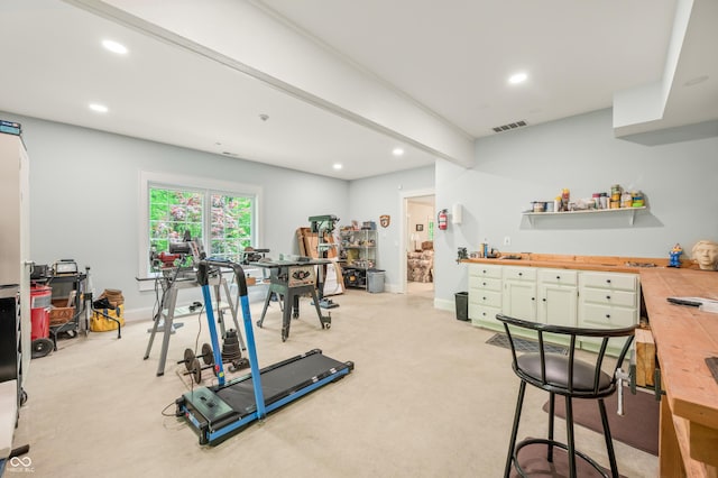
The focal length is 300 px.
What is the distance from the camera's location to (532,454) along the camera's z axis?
5.97 ft

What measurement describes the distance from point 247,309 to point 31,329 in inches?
126

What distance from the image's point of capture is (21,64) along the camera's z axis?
2785 millimetres

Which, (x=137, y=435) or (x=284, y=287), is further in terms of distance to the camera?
(x=284, y=287)

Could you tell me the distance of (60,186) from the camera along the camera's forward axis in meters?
4.19

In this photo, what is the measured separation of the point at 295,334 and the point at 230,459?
225cm

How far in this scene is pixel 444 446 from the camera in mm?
1929

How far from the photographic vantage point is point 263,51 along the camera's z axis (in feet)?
7.16

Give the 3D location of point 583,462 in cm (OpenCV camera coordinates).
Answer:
(131, 131, 175)

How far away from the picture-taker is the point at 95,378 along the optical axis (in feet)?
9.30

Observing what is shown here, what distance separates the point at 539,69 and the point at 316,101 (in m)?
2.21

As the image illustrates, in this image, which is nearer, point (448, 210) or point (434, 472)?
point (434, 472)

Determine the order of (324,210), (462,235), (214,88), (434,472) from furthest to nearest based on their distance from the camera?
1. (324,210)
2. (462,235)
3. (214,88)
4. (434,472)

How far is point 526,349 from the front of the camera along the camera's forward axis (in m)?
3.47

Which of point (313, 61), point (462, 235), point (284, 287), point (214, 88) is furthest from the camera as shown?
point (462, 235)

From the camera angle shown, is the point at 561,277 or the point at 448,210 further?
the point at 448,210

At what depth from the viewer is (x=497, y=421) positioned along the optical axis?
7.17 feet

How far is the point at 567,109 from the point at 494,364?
10.8 ft

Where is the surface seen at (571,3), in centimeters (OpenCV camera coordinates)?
(152, -168, 213)

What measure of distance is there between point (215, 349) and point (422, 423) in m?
1.73

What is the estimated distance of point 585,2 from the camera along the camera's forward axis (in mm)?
2125

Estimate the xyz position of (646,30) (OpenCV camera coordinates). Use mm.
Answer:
(2293, -1658, 2385)

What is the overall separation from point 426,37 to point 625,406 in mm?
3410
